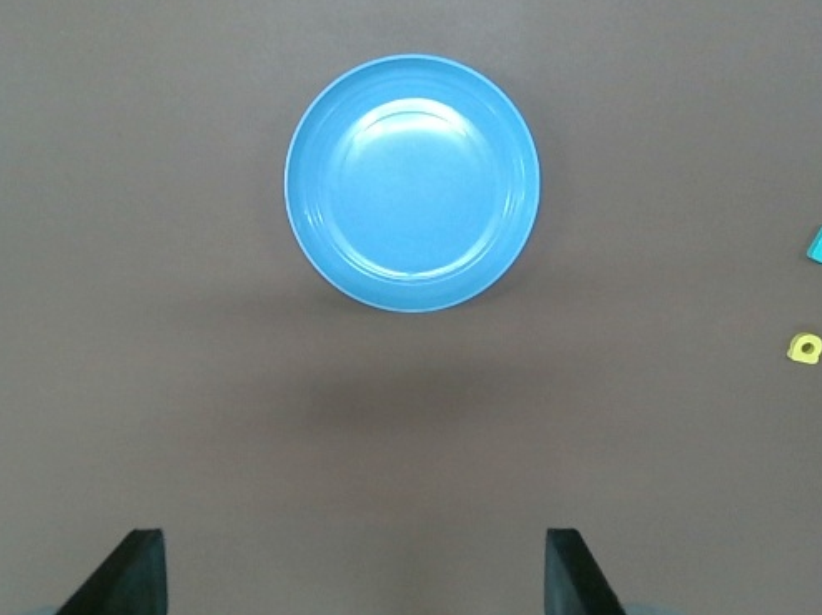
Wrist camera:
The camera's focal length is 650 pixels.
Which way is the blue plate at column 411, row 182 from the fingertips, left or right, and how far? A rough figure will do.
right by 0.02m
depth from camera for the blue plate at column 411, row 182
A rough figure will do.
about 0.52m
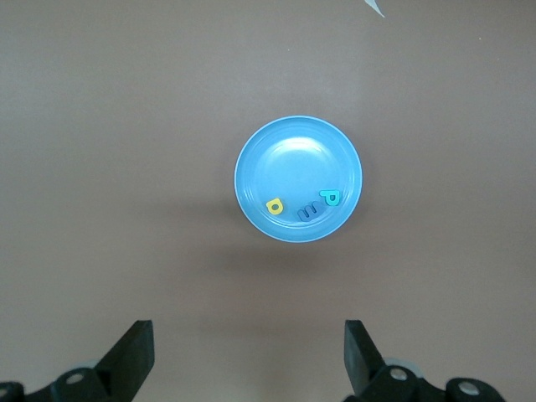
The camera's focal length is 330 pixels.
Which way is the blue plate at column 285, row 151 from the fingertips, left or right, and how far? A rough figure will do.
right by 0.03m
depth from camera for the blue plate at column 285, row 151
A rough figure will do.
about 0.51m
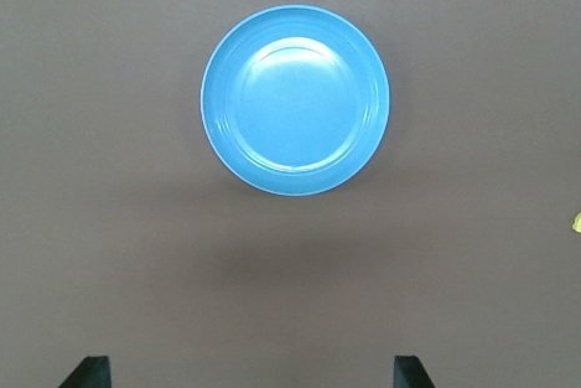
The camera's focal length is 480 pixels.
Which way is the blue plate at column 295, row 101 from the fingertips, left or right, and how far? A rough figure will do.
right by 0.02m
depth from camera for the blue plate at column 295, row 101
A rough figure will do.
about 0.52m
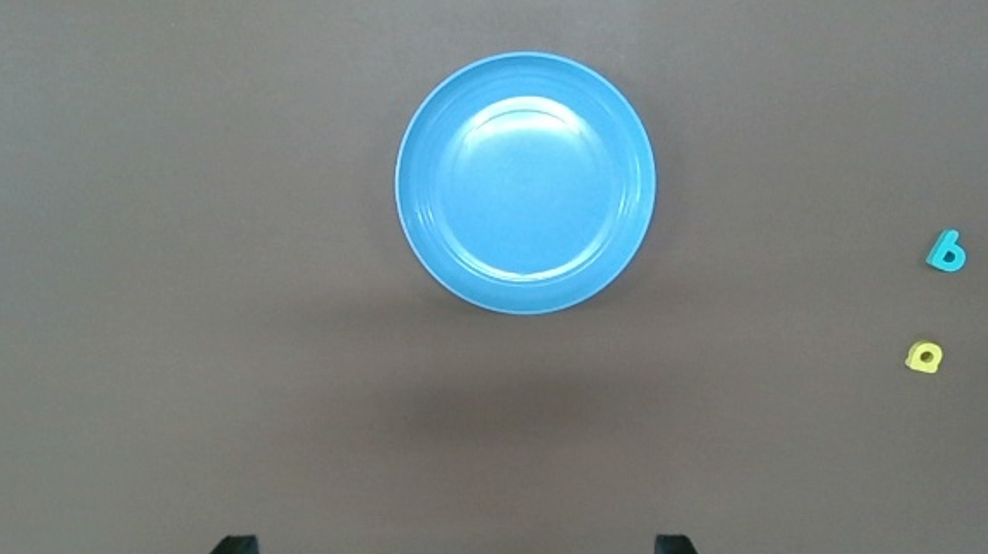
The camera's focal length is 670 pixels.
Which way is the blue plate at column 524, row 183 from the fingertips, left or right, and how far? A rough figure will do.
right by 0.03m
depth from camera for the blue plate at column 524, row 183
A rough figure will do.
about 0.53m
